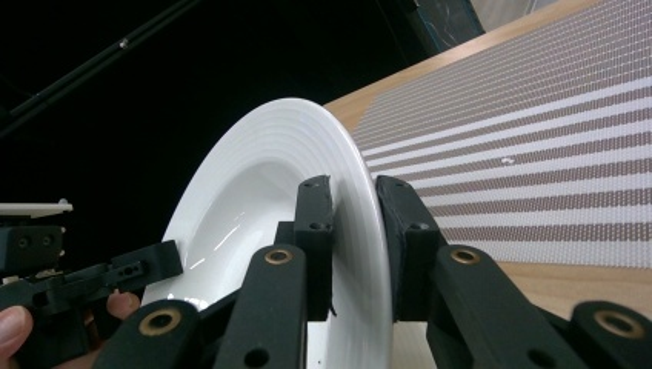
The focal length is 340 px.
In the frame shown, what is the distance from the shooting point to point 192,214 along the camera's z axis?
0.222m

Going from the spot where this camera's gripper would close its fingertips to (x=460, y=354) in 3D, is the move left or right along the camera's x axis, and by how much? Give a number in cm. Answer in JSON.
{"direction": "right", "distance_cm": 1.8}

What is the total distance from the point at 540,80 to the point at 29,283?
1.312 ft

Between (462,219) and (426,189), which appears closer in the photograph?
(462,219)

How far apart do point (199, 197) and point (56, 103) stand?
102.7 cm

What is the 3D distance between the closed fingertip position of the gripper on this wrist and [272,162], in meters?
0.075

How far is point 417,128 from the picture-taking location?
14.74 inches

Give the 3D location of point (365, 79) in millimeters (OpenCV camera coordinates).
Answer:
(182, -480, 1528)

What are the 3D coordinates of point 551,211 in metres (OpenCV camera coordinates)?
(0.136, 0.016, 0.199)

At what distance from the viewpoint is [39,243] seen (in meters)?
0.237

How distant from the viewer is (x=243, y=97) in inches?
52.77

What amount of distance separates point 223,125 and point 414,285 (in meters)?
1.308

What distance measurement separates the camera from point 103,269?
0.677ft

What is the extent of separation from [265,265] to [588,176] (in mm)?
217

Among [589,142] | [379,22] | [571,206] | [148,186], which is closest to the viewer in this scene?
[571,206]

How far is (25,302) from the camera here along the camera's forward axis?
0.601ft

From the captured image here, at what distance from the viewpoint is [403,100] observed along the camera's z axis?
0.454 m

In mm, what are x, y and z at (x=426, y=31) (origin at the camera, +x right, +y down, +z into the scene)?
(449, -678, 1477)

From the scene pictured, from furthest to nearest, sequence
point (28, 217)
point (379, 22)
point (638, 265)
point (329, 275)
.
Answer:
point (379, 22)
point (28, 217)
point (638, 265)
point (329, 275)

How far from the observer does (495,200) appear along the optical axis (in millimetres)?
231

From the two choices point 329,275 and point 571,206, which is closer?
point 329,275

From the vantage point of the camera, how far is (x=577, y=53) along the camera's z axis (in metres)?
0.289

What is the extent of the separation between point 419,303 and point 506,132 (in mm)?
245

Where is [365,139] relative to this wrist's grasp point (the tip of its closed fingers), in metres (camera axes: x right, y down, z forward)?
(0.044, -0.066, 0.332)

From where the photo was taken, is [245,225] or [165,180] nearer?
[245,225]

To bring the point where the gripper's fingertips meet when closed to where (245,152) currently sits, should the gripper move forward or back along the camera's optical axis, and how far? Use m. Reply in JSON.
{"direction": "forward", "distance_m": 0.082}
